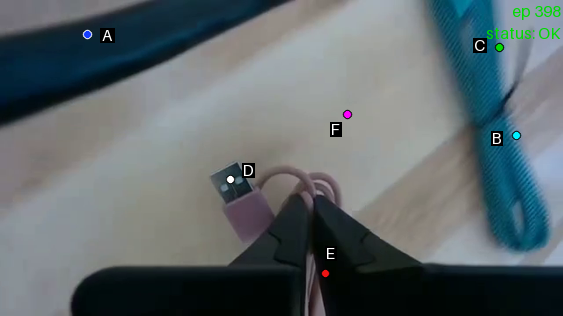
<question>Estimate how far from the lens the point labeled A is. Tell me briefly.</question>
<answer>Depth: 10.8 centimetres.</answer>
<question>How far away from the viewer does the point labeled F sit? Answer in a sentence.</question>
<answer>I'd say 13.7 centimetres.</answer>
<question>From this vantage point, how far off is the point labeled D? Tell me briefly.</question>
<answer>11.1 centimetres, roughly.</answer>
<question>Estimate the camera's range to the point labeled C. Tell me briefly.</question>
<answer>About 14.7 centimetres from the camera.</answer>
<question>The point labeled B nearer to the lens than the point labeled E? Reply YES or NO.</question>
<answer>NO</answer>
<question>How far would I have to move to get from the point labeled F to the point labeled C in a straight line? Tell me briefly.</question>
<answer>Looks like 9.0 centimetres.</answer>
